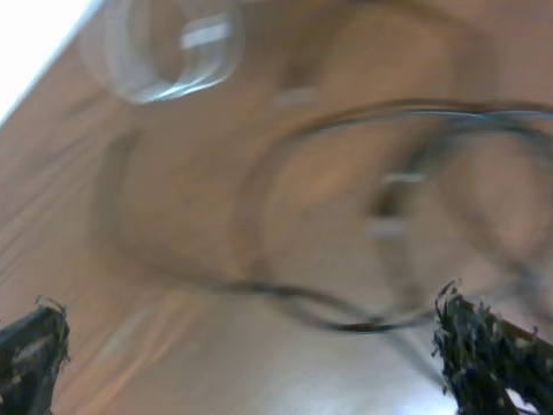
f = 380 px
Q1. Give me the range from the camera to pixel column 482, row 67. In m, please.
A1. 0.328

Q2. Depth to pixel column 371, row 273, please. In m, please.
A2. 0.338

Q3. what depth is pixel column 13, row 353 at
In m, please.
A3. 0.071

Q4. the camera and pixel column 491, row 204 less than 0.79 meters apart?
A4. yes

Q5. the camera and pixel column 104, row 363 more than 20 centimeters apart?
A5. yes

